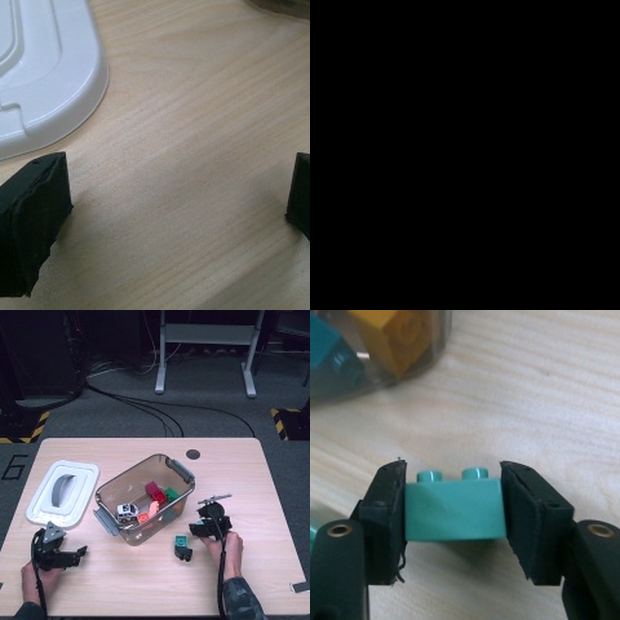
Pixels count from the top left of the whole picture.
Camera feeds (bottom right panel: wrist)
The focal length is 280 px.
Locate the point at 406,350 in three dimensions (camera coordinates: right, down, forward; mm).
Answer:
(-26, -50, 121)

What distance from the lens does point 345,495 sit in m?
0.12

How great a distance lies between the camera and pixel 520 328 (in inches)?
5.75

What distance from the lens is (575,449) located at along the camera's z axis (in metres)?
0.13

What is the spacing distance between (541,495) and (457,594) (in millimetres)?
62

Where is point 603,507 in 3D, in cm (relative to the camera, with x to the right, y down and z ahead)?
(5.6, 1.7, 12.2)

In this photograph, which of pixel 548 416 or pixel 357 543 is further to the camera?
pixel 548 416

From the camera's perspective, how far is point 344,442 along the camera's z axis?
0.13m

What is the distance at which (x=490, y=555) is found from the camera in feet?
0.39

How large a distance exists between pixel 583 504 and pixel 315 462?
0.12 meters

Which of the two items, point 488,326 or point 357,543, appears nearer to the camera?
point 357,543

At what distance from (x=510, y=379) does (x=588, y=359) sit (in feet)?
0.12

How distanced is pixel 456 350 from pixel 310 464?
0.302ft

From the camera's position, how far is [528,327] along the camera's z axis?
0.15 meters

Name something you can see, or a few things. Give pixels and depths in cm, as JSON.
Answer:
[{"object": "woodgrain bench", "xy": [608, 393], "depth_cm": 13.6}]

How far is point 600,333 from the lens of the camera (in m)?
0.14

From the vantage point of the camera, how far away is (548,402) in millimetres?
135

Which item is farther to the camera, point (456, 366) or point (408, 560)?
point (456, 366)
